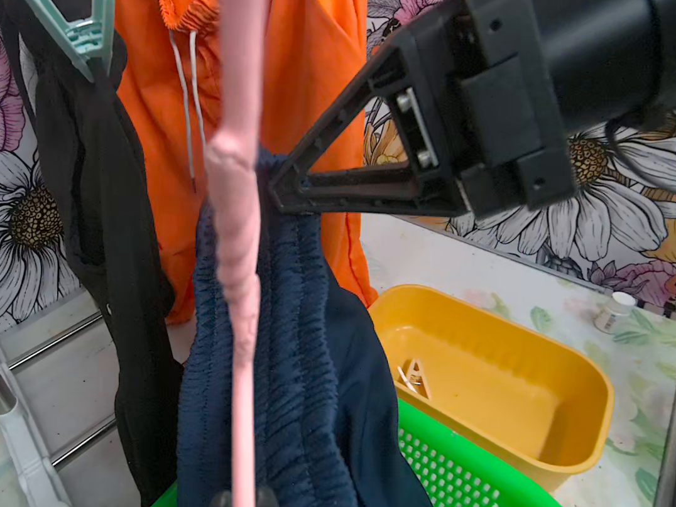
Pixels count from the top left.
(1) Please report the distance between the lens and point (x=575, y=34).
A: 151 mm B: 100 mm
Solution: A
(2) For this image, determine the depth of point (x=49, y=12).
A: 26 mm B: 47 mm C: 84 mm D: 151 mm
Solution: D
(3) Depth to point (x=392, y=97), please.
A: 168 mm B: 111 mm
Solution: A
